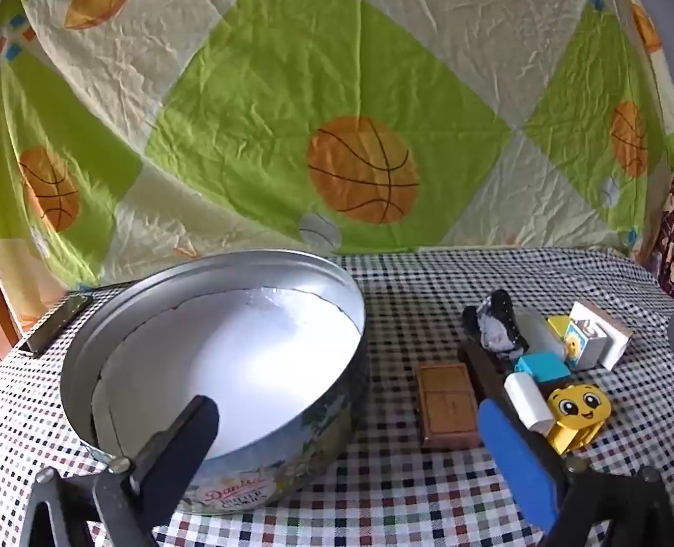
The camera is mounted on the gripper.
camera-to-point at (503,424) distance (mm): 82
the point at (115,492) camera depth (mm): 47
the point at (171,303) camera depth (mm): 332
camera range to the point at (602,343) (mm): 207
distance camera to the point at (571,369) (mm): 223
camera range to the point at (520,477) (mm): 64
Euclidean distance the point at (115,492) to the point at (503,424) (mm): 116
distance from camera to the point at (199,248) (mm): 451
